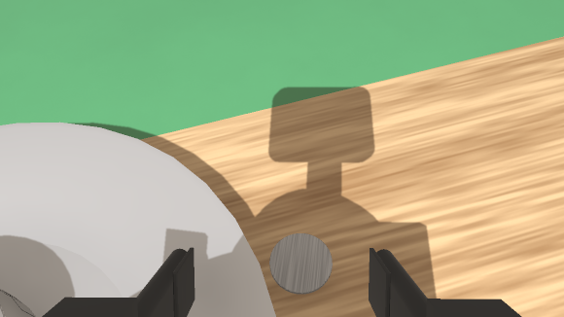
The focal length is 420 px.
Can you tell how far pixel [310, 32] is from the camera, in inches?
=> Somewhere near 10 inches.
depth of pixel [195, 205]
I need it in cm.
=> Close to 16 centimeters.
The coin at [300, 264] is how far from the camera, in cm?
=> 17 centimeters.
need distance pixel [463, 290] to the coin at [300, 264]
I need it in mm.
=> The distance is about 62 millimeters.
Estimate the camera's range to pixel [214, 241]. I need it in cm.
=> Pixel [214, 241] sits about 16 centimeters away.
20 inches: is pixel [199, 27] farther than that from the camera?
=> No.
